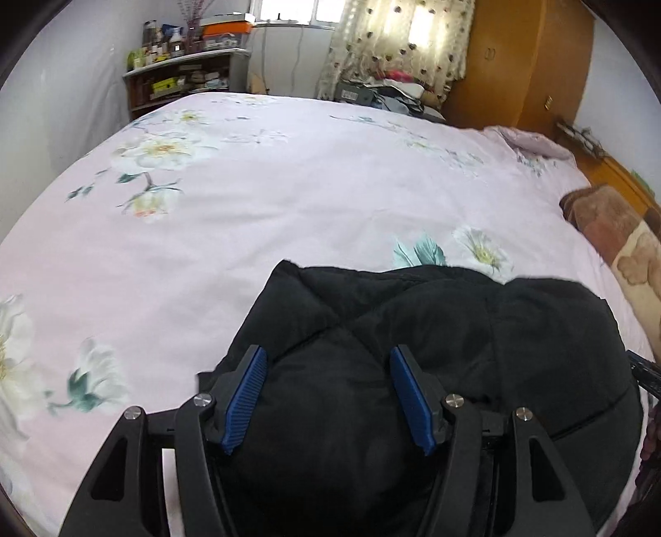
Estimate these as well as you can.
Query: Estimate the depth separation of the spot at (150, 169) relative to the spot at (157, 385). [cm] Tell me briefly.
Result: Around 13.8 cm, I think.
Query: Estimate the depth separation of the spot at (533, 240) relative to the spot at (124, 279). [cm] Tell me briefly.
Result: Around 19.3 cm, I think.
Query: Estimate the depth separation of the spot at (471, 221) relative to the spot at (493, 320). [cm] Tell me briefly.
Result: Around 19.5 cm, I think.
